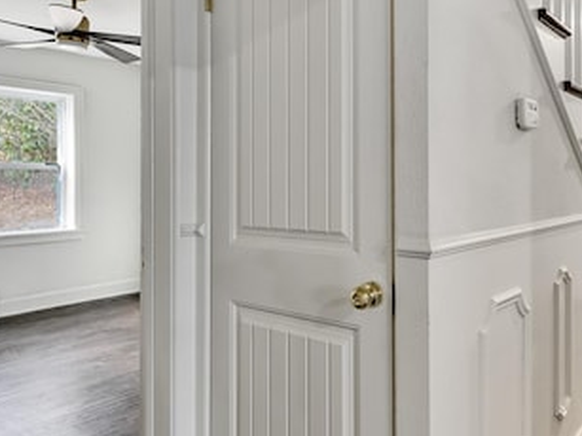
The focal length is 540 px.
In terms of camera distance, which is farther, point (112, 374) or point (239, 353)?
point (112, 374)

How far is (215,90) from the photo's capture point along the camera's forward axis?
5.64 ft

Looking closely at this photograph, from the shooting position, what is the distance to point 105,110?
5744 mm

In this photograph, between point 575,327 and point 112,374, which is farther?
point 112,374

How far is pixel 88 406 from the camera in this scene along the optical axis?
124 inches

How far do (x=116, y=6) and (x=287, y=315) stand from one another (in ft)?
10.8

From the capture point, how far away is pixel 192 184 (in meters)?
1.76

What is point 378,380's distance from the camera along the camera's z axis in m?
1.31

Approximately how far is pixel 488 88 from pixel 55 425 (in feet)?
8.56

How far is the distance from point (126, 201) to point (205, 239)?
14.5 feet

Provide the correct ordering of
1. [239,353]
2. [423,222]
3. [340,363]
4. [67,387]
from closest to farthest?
[423,222]
[340,363]
[239,353]
[67,387]

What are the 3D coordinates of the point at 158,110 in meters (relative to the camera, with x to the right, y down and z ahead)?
(-0.38, -0.33, 1.76)

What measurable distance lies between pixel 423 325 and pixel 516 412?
609 mm

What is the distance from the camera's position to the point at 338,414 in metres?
1.41

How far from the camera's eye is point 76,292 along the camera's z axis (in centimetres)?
572

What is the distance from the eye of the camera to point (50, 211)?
5.62 meters

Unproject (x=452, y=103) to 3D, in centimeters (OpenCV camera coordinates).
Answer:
(38, -27, 121)

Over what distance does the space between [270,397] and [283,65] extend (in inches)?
36.2

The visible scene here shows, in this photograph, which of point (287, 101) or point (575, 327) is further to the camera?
point (575, 327)

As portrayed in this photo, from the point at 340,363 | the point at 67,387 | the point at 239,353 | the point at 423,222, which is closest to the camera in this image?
the point at 423,222

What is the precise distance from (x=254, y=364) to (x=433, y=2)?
1109 millimetres

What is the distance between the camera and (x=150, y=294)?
5.98 feet

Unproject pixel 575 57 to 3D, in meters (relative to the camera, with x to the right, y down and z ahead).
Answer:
(1.13, -0.64, 1.92)
